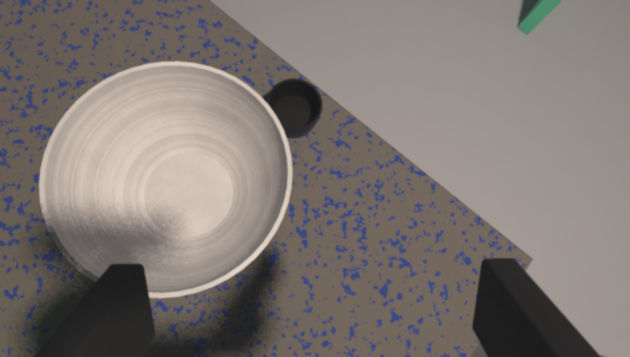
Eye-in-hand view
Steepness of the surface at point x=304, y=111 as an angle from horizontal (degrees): 0°
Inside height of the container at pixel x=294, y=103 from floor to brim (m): 0.021 m
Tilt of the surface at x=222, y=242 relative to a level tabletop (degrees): 51°
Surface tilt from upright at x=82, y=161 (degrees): 29°
